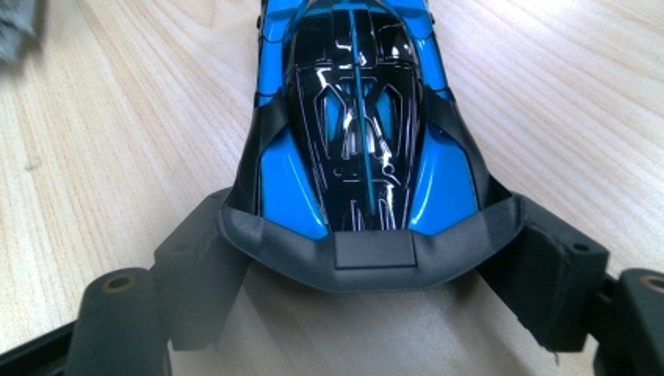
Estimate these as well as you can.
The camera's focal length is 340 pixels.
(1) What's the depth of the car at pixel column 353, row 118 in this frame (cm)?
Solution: about 8.2 cm
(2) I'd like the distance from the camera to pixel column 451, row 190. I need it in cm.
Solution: about 7.7 cm
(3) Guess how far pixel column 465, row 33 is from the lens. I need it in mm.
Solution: about 157 mm
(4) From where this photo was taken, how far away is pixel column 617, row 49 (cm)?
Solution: about 15.0 cm
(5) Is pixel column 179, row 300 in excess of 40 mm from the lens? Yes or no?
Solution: yes
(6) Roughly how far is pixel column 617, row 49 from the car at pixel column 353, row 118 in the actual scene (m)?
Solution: about 0.146 m
